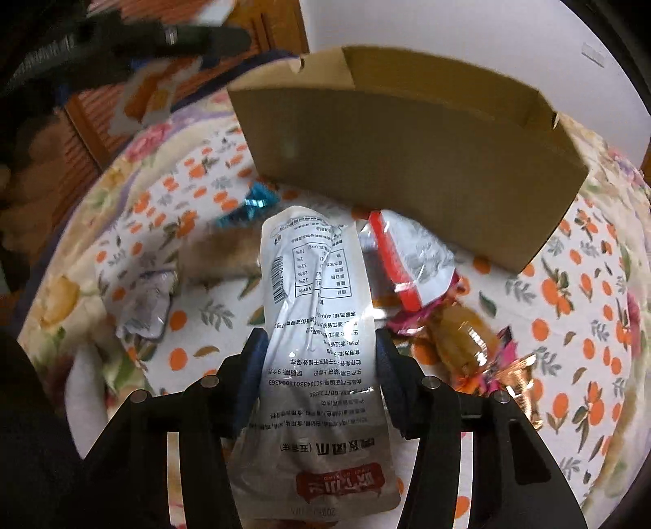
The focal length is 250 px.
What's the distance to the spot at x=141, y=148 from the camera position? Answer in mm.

roughly 382mm

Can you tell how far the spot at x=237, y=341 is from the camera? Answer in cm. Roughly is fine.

roughly 18cm

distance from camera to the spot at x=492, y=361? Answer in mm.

roughly 122mm

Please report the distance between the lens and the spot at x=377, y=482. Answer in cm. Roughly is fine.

roughly 7cm

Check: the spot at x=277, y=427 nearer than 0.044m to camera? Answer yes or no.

no

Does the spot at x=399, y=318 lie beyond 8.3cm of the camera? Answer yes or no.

yes

